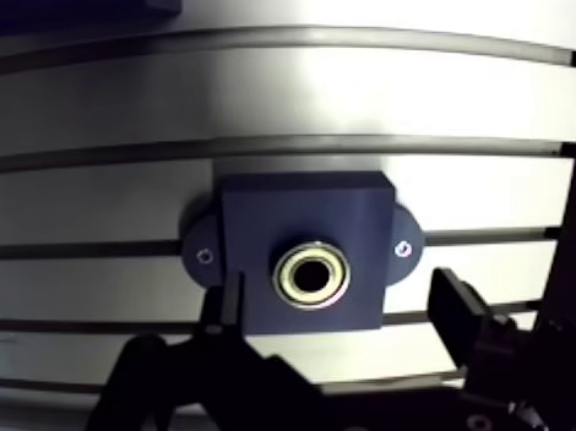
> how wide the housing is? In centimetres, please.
8 centimeters.
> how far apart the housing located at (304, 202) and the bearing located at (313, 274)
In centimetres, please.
3 centimeters.
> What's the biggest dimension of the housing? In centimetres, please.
12 centimeters.
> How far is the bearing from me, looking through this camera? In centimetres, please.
21 centimeters.
